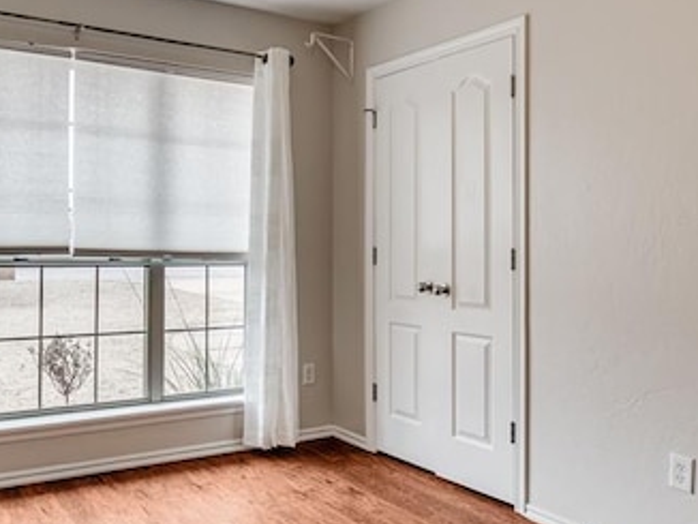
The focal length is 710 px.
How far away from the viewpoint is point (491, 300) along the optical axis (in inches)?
132

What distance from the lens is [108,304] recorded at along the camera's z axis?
11.5 ft

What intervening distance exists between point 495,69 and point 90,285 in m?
2.18

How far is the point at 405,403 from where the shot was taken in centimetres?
382

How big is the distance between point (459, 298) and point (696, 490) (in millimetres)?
1252

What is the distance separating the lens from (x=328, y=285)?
167 inches

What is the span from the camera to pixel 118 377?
140 inches

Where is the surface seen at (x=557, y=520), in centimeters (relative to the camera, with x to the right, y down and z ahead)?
(83, 105, 306)

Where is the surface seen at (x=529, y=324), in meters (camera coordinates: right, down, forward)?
(0.75, 0.26, 3.16)

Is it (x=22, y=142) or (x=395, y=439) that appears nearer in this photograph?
(x=22, y=142)

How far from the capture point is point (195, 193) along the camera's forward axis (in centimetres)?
366

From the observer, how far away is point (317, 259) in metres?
4.20

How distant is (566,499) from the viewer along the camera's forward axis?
3.04 m

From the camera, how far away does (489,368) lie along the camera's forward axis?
3.37m

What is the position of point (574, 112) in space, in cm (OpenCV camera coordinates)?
(89, -60, 300)

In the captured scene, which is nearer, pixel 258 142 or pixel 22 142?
pixel 22 142

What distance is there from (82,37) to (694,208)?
2.71m

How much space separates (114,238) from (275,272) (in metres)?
0.89

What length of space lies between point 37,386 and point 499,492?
221cm

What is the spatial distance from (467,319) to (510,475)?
2.33 ft

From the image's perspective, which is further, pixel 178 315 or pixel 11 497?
pixel 178 315
